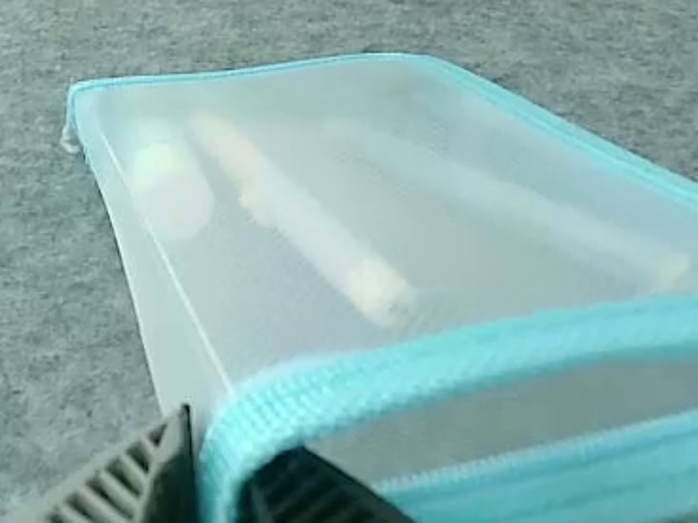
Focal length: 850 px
Input: Need the camera-distance difference: the point at 91,216 minus the point at 202,465. Use inches.
Output: Something like 5.6 inches.
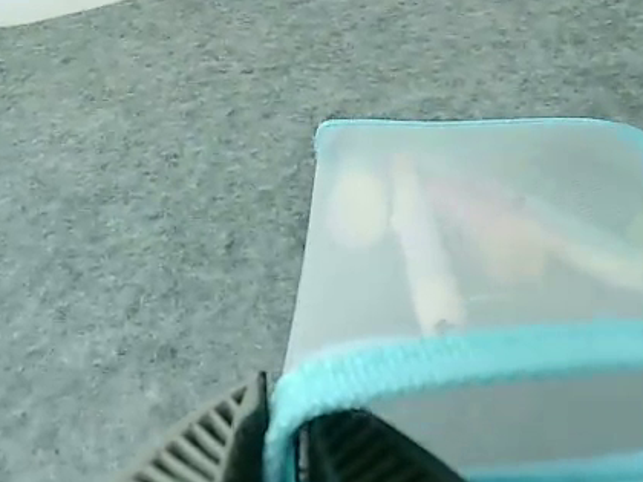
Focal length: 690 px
Input: Need the camera-distance difference: the point at 354,175 minus the point at 577,421. Use inches.
Output: Something like 3.4 inches.
